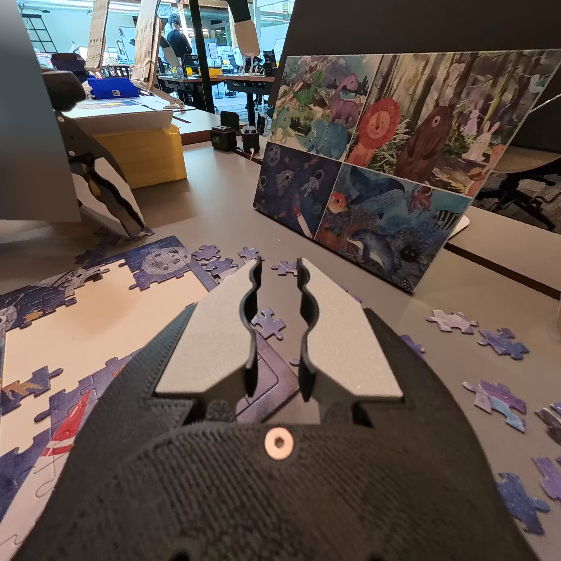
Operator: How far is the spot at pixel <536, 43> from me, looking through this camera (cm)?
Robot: 18.7 centimeters
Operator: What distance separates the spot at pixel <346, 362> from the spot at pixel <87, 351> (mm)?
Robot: 260 millimeters
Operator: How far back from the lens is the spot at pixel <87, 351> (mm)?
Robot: 226 millimeters
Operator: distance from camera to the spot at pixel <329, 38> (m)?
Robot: 0.315 meters
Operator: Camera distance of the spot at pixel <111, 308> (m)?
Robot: 0.264 meters
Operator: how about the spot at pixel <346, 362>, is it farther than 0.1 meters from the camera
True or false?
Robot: False
